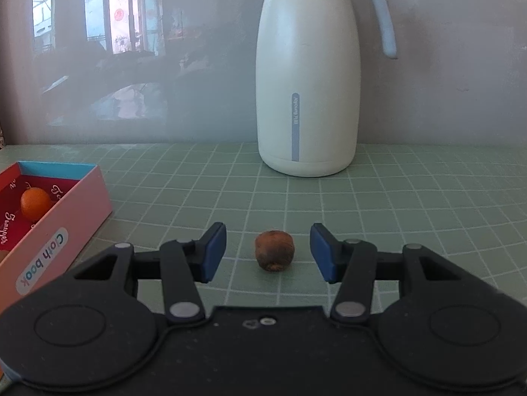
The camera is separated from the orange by 23.3 centimeters.
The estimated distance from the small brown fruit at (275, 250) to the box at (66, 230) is 18.4 centimeters.
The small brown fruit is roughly 3.0 centimeters across.
